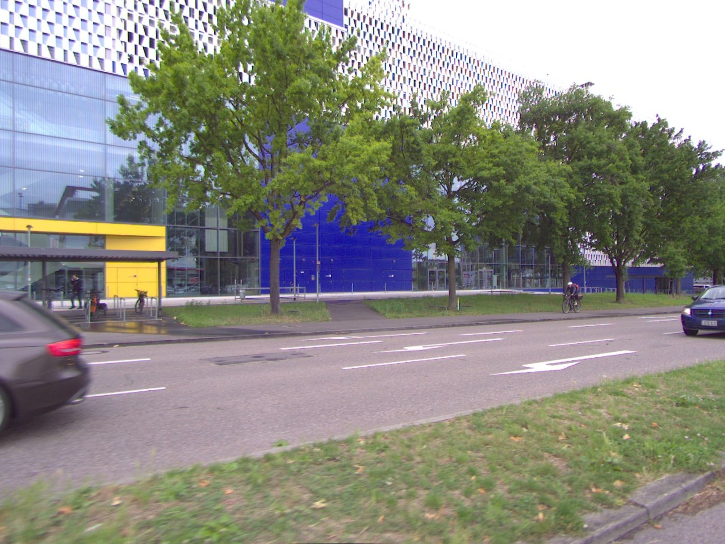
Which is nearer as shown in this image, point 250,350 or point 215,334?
point 250,350

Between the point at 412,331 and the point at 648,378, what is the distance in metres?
8.71

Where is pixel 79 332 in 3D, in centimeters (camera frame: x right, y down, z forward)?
(-272, 56, 414)

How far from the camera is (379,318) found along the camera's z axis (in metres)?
19.0

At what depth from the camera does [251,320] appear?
17449 mm

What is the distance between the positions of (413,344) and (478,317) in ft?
35.6

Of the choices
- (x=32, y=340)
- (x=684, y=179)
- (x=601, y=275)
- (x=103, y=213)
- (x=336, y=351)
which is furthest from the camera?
(x=601, y=275)

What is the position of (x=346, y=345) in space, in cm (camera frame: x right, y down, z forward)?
(-39, 172, 1087)

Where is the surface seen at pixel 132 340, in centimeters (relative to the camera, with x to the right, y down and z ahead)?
(-238, 68, 449)

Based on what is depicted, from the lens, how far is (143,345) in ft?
14.9

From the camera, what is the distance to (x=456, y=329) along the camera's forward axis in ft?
50.5

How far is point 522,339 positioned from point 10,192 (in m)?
30.9

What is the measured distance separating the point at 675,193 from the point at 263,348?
3602 cm

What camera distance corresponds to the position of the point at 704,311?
13.7 m

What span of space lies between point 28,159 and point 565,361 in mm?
32590

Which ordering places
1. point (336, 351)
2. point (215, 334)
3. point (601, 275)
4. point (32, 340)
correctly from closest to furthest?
1. point (32, 340)
2. point (336, 351)
3. point (215, 334)
4. point (601, 275)

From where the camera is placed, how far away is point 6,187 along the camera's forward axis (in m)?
26.8

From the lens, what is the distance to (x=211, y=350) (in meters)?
10.2

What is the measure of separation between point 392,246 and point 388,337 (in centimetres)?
3273

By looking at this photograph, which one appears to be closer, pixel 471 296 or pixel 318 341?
pixel 318 341

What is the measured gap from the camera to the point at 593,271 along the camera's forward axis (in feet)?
223

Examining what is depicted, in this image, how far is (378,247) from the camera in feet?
145

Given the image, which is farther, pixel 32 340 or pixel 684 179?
pixel 684 179
